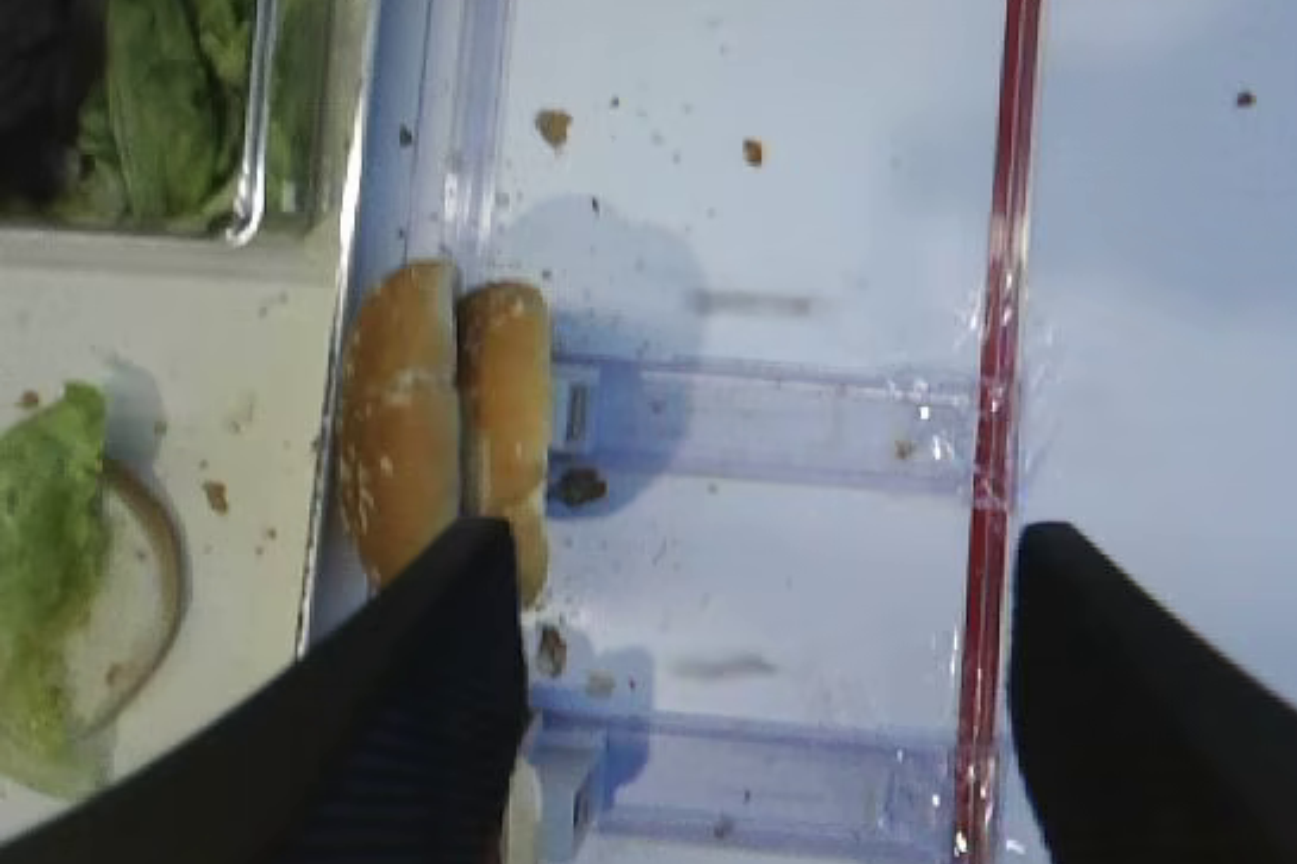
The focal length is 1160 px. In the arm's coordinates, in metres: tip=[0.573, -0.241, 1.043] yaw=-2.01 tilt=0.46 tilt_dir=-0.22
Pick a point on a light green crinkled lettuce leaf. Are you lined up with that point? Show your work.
Light green crinkled lettuce leaf: pixel (55, 541)
Spot straight below the gripper: (840, 454)
Offset right in the picture ~ -0.222 m
Offset up in the picture ~ -0.025 m
Picture right, in the arm's axes = (cos(yaw), sin(yaw)) = (cos(-2.01), sin(-2.01)) = (-0.425, -0.905)
Picture up, in the arm's axes = (-sin(yaw), cos(yaw)) = (0.905, -0.425)
Move = offset right * picture right + offset up * picture up = -0.222 * (-0.425, -0.905) + (-0.025) * (0.905, -0.425) = (0.072, 0.212) m
Target = tip + move = (0.573, -0.241) + (0.072, 0.212) = (0.645, -0.029) m
Length of the move = sqrt(0.072**2 + 0.212**2) = 0.224 m
Lined up (within 0.02 m)? 0.224 >= 0.02, so no
